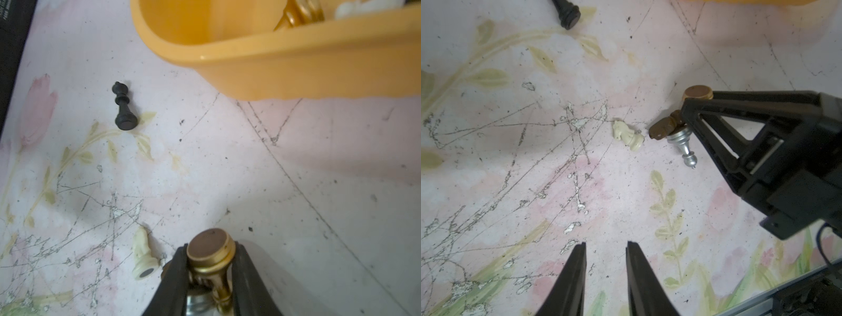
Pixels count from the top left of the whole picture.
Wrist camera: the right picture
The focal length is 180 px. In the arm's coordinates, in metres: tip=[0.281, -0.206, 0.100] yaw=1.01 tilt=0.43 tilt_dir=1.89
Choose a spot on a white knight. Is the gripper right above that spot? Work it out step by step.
White knight: at (627, 133)
Going straight down, the gripper lands at: (583, 196)
Error right in the picture ~ 0.042 m
Error up in the picture ~ 0.058 m
Picture right, in the arm's axes = (cos(yaw), sin(yaw)) = (cos(1.01), sin(1.01)) = (0.532, 0.847)
Picture up, in the arm's axes = (-sin(yaw), cos(yaw)) = (-0.847, 0.532)
Move = error right * picture right + error up * picture up = 0.042 * (0.532, 0.847) + 0.058 * (-0.847, 0.532) = (-0.027, 0.066) m
Goal = tip + move = (0.281, -0.206) + (-0.027, 0.066) = (0.254, -0.140) m
Length of the move = sqrt((-0.027)**2 + 0.066**2) = 0.071 m
Lined up (within 0.02 m)? 0.071 >= 0.02, so no
